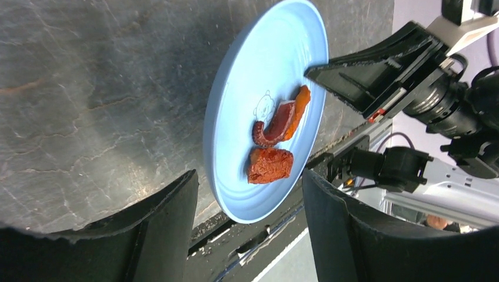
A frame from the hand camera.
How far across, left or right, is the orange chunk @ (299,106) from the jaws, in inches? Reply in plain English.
The left-right offset of the orange chunk @ (299,106) with respect to the end effector is 2.0 in to the right.
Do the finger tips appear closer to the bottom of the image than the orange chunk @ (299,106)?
Yes.
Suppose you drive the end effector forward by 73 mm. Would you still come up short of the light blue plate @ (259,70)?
Yes
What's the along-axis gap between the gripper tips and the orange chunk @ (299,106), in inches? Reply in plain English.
The along-axis distance from the fingertips to the orange chunk @ (299,106) works out to 4.8 in.
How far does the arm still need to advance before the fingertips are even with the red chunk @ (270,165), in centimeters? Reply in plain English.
Depth-wise, along the approach, the red chunk @ (270,165) lies in front of the fingers by 5.7 cm.
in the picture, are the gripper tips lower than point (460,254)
No.
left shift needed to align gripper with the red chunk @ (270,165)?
No
